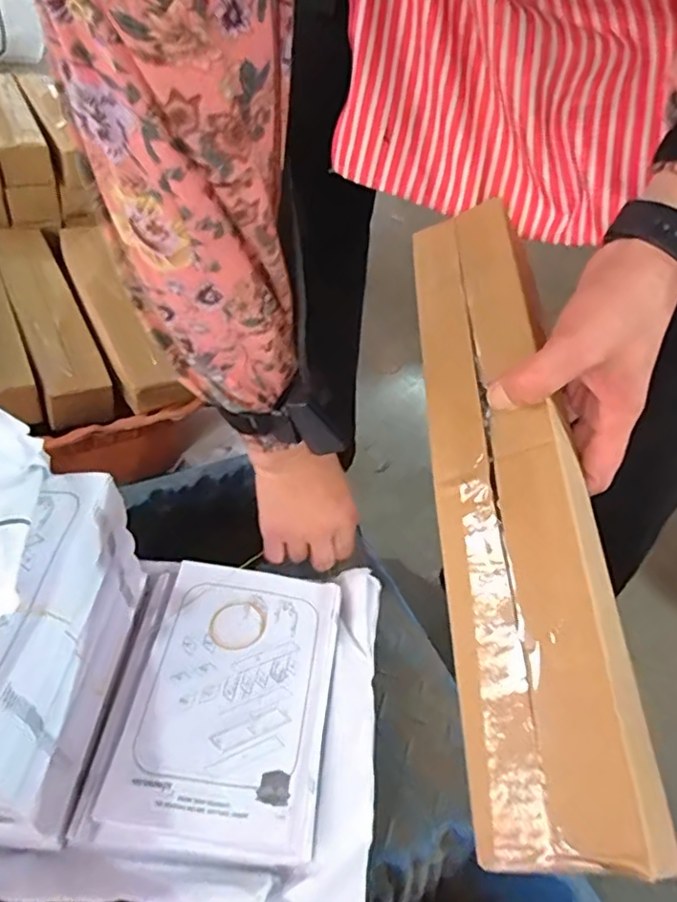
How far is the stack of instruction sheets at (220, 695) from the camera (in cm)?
48.3
